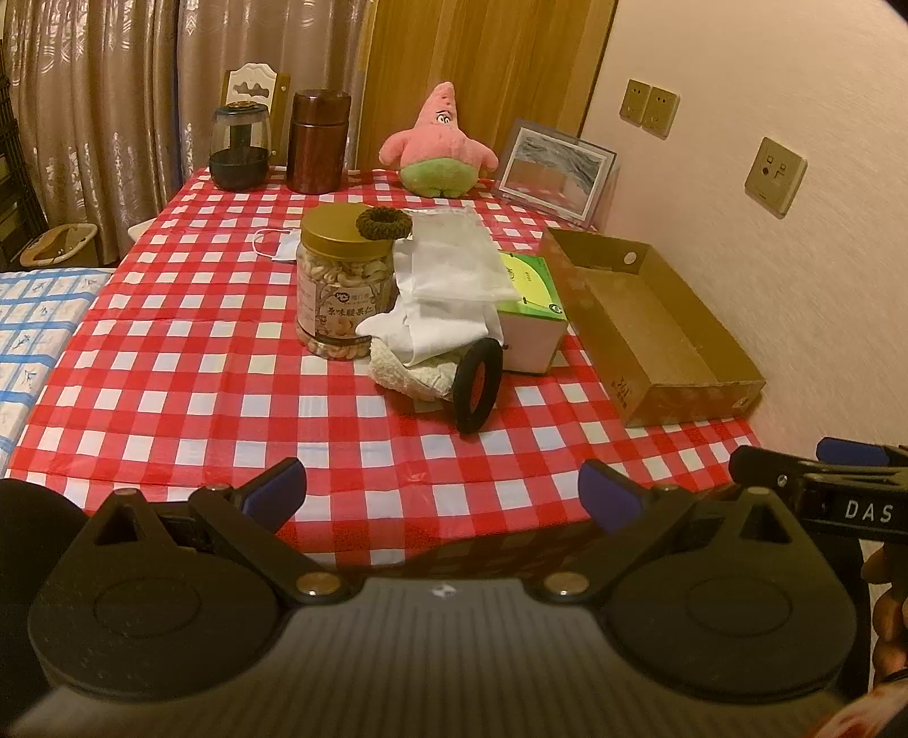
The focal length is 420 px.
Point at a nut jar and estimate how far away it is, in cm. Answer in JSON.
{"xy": [345, 272], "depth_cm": 37.1}
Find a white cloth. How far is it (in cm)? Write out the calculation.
Location: (452, 277)
Edges: (394, 268), (497, 314)
Apparent size = sqrt((497 - 394)^2 + (314 - 268)^2) = 113 px
Physical size: about 10.2 cm
Distance = focal length * physical size / apparent size = 420 * 10.2 / 113 = 37.9 cm
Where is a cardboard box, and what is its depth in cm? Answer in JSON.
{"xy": [667, 362], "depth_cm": 51.3}
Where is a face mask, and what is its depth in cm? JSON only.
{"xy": [288, 237], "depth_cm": 58.8}
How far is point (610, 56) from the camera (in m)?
0.70
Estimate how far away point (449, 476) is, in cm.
34.4
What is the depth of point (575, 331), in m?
0.53
